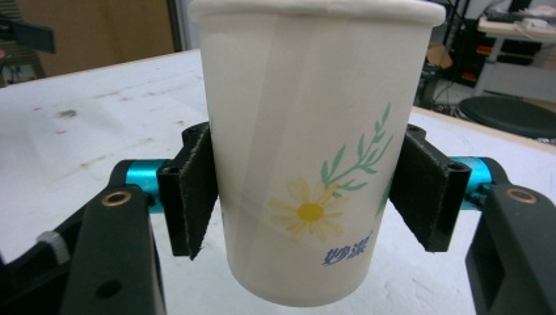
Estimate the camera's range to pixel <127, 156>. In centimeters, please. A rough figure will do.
~30 cm.
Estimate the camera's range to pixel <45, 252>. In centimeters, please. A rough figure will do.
~6 cm.
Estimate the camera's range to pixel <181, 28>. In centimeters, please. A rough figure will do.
~191 cm.
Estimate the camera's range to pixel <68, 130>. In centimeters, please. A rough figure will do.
~34 cm.
